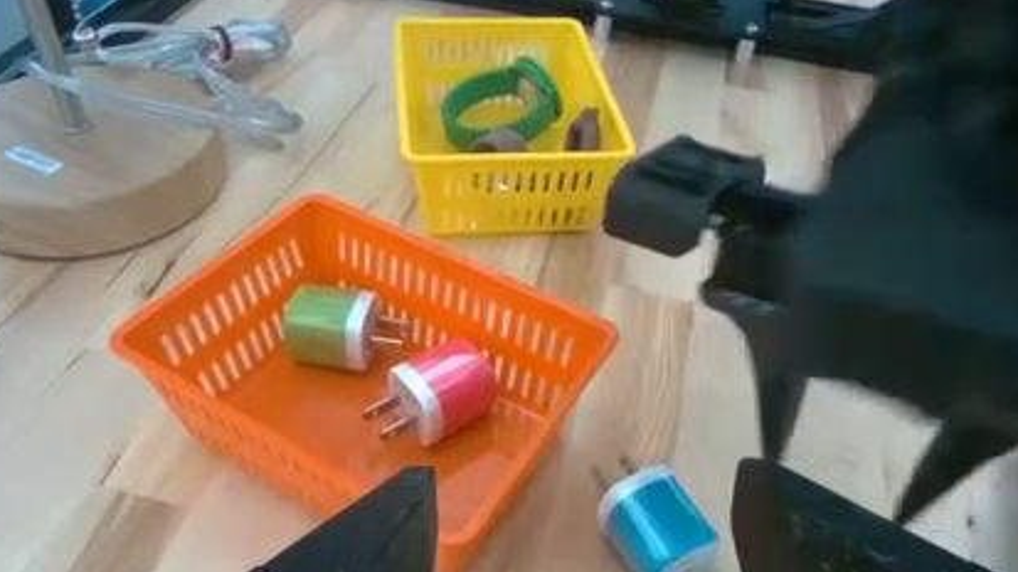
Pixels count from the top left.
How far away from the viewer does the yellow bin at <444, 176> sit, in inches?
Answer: around 15.3 in
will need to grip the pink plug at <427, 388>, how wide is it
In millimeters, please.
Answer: around 33 mm
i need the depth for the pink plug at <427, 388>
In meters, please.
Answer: around 0.308 m
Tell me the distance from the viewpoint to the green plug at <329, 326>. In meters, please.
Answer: around 0.333 m
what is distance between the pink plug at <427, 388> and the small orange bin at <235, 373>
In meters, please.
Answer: around 0.089 m
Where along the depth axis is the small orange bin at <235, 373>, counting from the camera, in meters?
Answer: around 0.335 m
